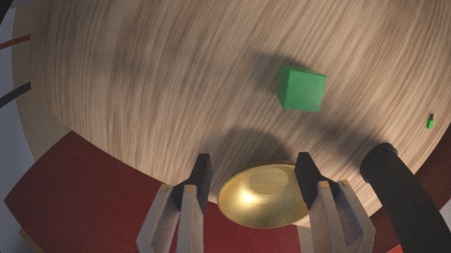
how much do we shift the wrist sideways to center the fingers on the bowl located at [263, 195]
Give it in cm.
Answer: 3.2 centimetres to the right
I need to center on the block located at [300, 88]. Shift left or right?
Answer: Right
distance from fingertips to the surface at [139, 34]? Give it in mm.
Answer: Around 211 millimetres
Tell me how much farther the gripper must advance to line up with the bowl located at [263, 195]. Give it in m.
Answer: Around 0.094 metres
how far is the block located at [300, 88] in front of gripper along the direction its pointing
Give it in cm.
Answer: Around 6.5 centimetres
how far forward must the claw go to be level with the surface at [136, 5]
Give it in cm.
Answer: Around 12.0 centimetres
